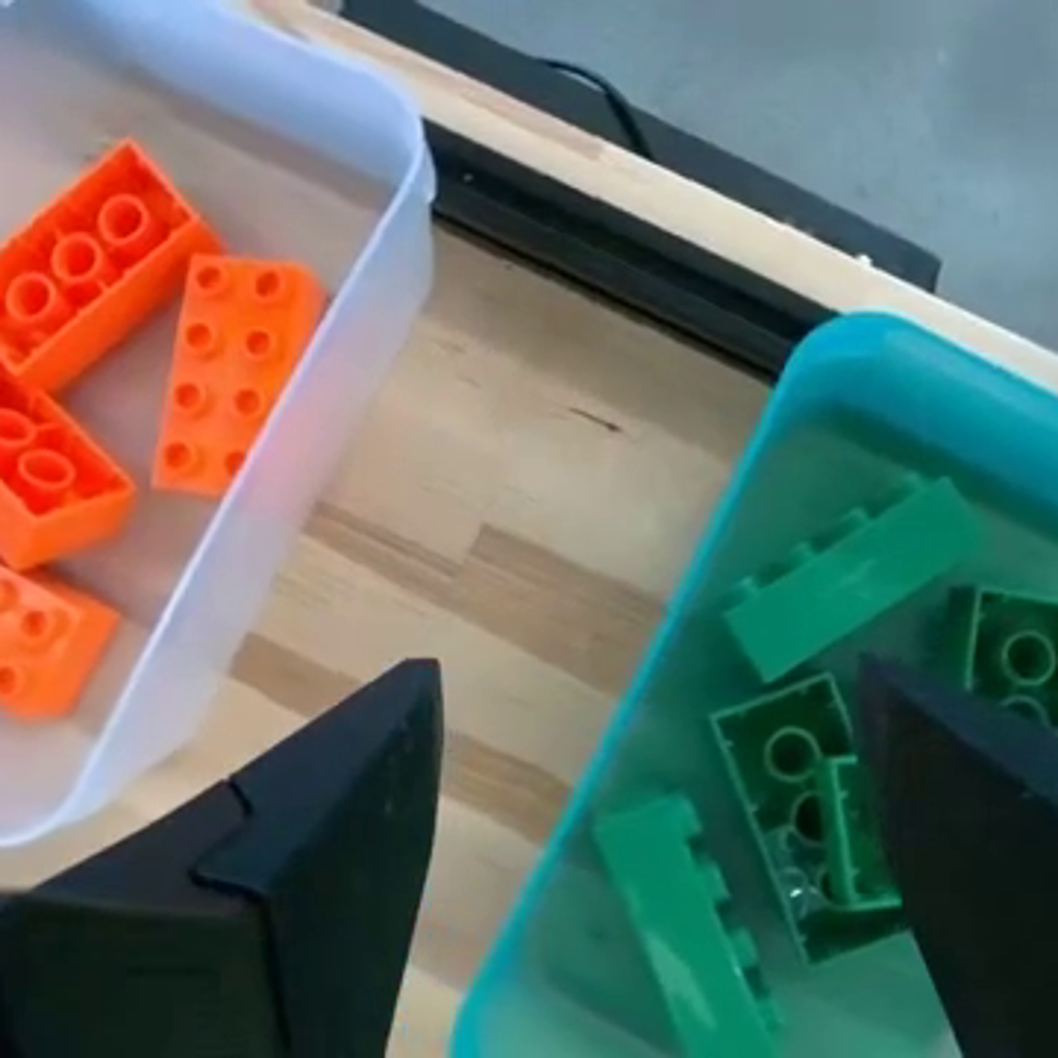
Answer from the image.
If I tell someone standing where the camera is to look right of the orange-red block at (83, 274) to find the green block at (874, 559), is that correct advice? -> yes
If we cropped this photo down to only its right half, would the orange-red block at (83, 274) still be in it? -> no
